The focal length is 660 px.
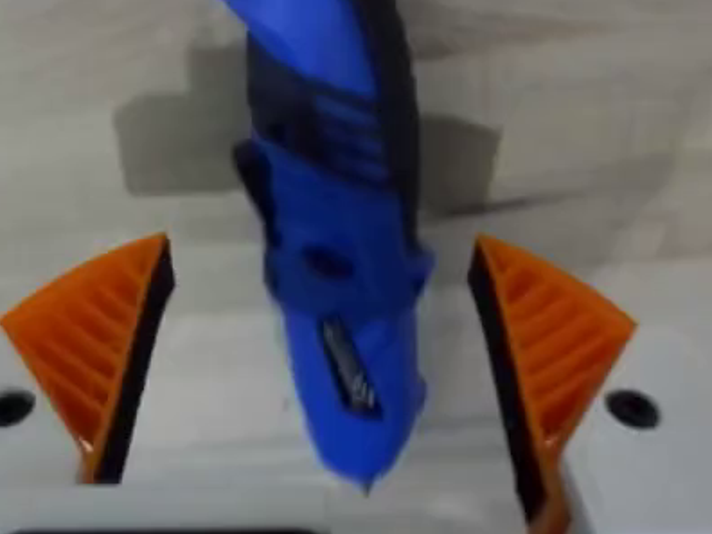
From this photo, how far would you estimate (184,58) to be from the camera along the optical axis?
0.695ft

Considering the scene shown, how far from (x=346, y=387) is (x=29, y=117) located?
0.483ft

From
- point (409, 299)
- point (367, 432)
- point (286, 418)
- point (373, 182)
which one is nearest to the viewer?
point (373, 182)

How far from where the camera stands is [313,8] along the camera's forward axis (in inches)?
7.47

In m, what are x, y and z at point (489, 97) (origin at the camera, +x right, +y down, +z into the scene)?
(0.045, -0.058, 0.227)

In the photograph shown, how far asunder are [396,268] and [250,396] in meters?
0.126

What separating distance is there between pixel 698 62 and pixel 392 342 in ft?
0.450

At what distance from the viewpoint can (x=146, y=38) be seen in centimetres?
20.7

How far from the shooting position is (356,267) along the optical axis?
0.211 meters

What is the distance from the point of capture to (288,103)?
0.189m

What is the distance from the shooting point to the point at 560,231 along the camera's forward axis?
0.854 ft

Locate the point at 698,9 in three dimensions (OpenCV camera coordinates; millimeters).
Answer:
(108, -81, 213)

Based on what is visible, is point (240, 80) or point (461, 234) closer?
point (240, 80)

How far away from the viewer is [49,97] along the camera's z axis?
0.217 metres

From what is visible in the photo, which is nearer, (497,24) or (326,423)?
(497,24)

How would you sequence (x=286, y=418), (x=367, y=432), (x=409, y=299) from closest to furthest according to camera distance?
(x=409, y=299)
(x=367, y=432)
(x=286, y=418)

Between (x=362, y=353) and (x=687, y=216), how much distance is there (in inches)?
5.34

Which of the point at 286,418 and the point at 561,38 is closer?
the point at 561,38

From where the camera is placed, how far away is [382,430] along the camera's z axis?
0.253 m

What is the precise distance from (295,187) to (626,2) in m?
0.119

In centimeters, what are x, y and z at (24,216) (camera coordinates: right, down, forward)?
(-12.8, -1.9, 24.4)

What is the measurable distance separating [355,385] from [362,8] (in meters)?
0.127

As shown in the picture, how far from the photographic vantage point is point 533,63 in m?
0.220
